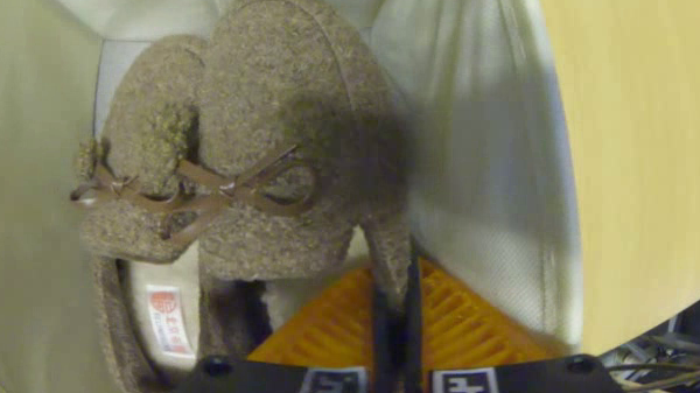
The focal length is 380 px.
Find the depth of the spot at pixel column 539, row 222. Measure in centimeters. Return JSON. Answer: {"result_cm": 8.6}
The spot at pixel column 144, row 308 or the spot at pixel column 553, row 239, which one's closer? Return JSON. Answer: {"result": "spot at pixel column 553, row 239"}
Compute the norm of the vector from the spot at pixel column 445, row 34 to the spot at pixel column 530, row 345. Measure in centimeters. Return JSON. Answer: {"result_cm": 11.5}
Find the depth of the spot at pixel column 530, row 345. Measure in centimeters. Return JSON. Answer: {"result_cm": 8.5}
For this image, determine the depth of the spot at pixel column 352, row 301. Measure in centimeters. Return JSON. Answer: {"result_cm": 12.0}
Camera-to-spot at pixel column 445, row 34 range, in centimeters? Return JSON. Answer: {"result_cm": 11.7}
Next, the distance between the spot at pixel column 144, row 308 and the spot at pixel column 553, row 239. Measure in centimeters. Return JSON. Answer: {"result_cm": 19.6}
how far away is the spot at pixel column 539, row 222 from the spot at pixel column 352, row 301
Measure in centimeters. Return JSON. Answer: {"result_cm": 6.5}
